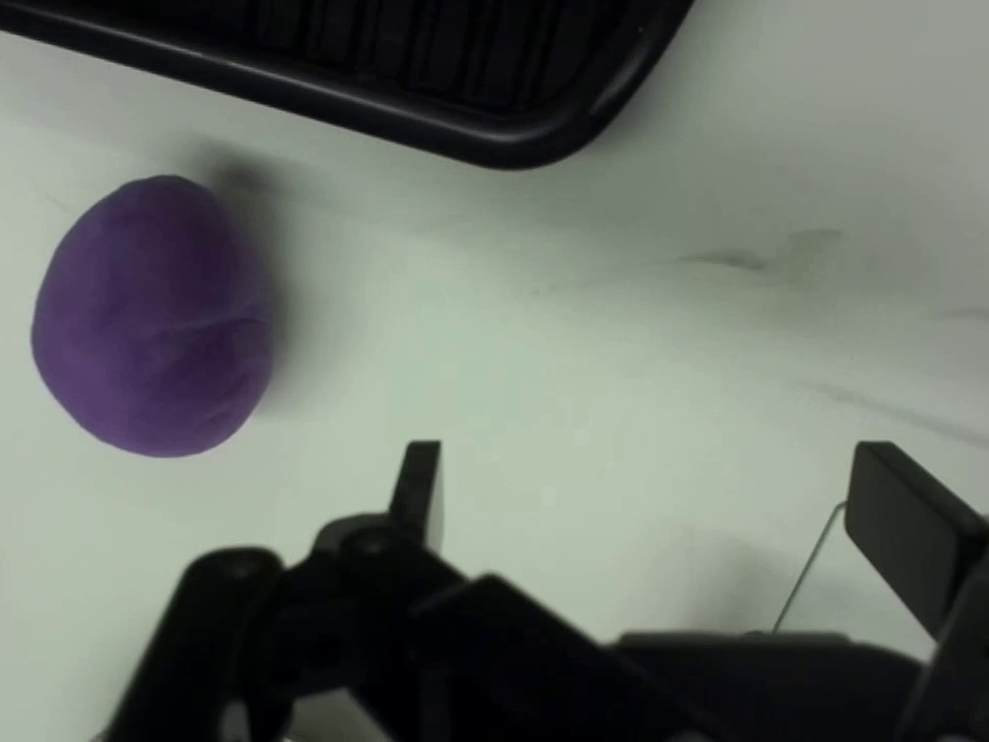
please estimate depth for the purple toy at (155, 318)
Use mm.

207 millimeters.

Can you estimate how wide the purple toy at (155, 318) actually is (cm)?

7.0 centimeters wide.

